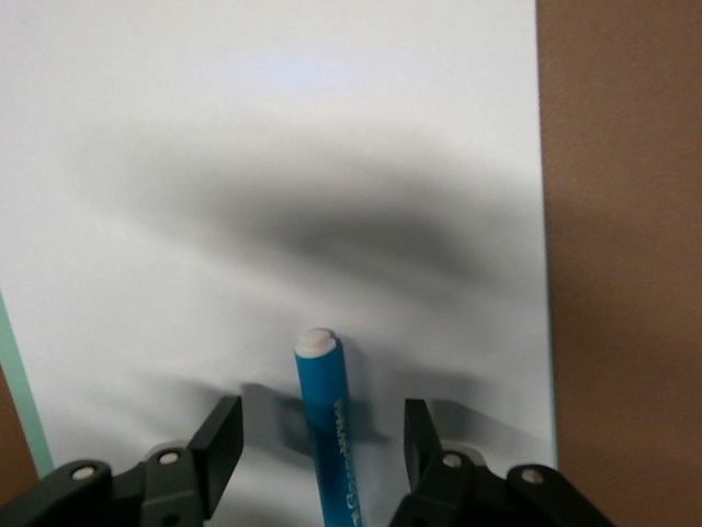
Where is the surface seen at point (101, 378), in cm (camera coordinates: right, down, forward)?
(-10.4, 4.7, 17.4)

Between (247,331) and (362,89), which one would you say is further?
(247,331)

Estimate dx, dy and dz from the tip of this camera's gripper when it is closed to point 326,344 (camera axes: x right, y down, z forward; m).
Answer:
(0.001, -0.031, -0.008)

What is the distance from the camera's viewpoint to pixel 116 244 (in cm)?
16.1

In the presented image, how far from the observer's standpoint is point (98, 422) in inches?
7.02

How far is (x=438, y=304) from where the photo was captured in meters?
0.15

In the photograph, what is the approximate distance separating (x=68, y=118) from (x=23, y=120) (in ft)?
0.06

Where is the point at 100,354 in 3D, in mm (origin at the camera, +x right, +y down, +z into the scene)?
(-103, 36, 171)

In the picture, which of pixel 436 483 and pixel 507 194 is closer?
pixel 436 483

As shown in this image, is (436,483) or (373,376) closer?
(436,483)

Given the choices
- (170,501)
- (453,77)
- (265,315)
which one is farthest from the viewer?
(265,315)

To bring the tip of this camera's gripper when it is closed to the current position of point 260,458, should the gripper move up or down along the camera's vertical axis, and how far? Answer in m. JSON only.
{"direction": "down", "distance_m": 0.020}

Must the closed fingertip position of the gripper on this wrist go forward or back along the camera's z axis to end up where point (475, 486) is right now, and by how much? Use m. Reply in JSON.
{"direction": "back", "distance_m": 0.059}

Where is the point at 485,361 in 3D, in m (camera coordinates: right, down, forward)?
(0.049, 0.036, 0.157)

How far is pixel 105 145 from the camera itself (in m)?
0.15

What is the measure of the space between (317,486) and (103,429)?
9.4 centimetres

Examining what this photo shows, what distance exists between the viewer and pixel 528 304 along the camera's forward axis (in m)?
0.15

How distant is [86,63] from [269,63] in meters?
0.07

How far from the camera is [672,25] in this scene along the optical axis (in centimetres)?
13.0

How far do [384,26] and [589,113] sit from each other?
0.238ft

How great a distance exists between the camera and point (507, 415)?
0.16 meters

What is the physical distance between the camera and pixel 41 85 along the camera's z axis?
0.15m

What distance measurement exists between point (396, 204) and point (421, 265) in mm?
23

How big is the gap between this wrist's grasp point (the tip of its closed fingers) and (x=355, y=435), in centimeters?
1.5

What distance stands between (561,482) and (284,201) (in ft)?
0.39

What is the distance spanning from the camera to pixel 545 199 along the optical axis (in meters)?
0.14

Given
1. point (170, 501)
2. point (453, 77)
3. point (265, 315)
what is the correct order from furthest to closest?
point (265, 315)
point (453, 77)
point (170, 501)
